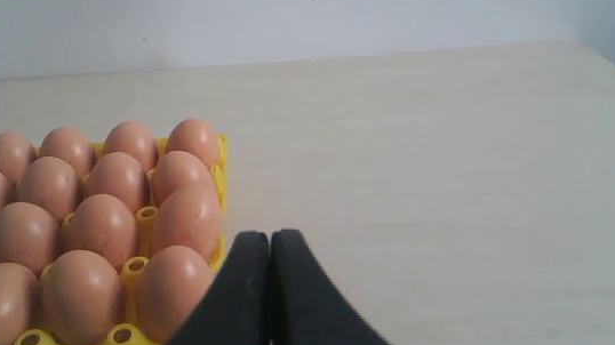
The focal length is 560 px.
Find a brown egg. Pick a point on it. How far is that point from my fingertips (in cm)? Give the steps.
Where the fingertips would meet: at (268, 274), depth ≈ 12.0 cm
Brown egg: at (81, 287), depth ≈ 30.1 cm
Ahead = object depth − fingertip depth = 30.1 − 12.0 = 18.1 cm
Right of the fingertips ≈ -9.7 cm
Down from the fingertips ≈ 5.7 cm
Distance = √(ahead² + right² + down²) = √(18.1² + (-9.7)² + 5.7²) = 21.3 cm
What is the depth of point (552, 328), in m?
0.339
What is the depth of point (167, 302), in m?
0.297
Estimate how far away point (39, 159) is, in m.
0.396
